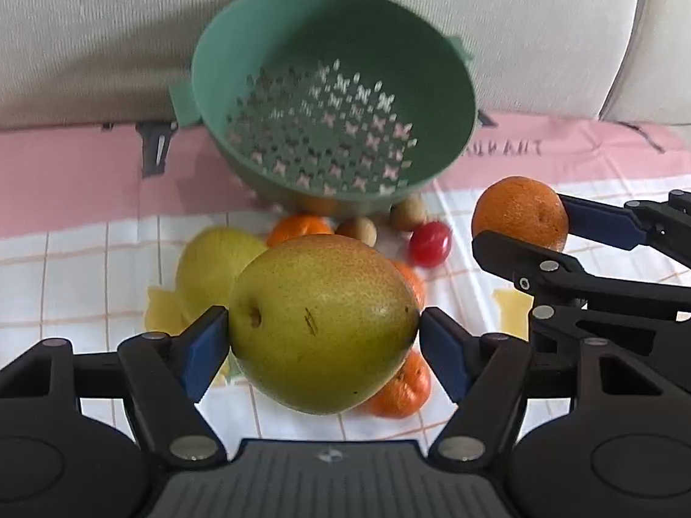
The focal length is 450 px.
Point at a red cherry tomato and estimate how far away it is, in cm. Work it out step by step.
Pixel: (430, 243)
Edge pixels: (423, 268), (436, 219)
Size in the image = sqrt((436 - 423)^2 + (268 - 219)^2) = 51 px
True size ≈ 3.5 cm
Distance = focal length * true size / size in the image = 450 * 3.5 / 51 = 30.9 cm
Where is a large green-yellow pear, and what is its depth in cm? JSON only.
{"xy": [323, 324], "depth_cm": 11.8}
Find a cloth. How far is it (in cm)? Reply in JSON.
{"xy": [40, 276], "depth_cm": 26.2}
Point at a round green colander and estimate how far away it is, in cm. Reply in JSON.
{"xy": [332, 93], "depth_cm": 38.8}
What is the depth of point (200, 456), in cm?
5.8
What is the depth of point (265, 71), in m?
0.370
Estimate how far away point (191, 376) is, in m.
0.098
